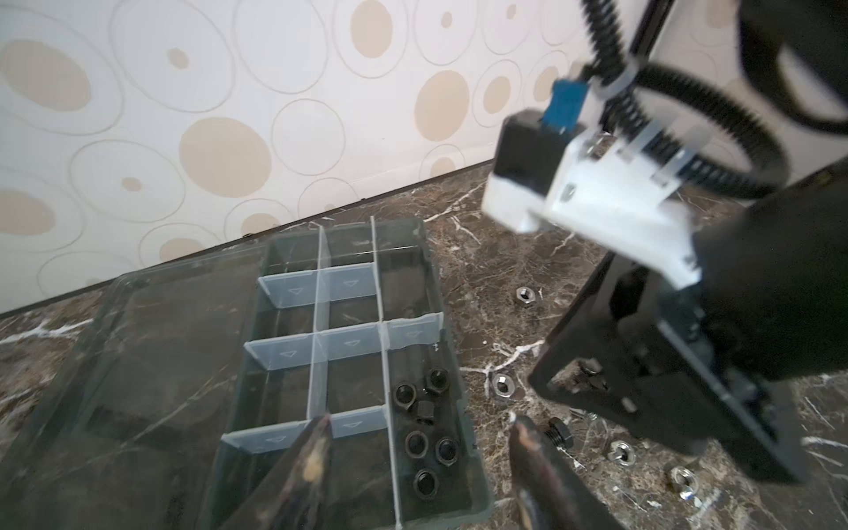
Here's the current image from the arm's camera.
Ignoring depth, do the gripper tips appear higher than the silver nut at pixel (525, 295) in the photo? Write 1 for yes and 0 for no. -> 0
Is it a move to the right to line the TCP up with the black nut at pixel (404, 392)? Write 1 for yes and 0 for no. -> 0
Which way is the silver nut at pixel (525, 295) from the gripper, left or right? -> right
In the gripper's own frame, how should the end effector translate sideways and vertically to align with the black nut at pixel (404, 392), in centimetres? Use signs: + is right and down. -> [-1.6, 14.9]
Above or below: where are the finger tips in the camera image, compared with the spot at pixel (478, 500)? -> above
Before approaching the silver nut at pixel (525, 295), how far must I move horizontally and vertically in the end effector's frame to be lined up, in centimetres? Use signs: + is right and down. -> [13.1, 11.3]
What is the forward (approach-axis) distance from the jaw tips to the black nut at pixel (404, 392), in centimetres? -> 14.3
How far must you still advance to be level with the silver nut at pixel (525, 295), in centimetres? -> 25.1
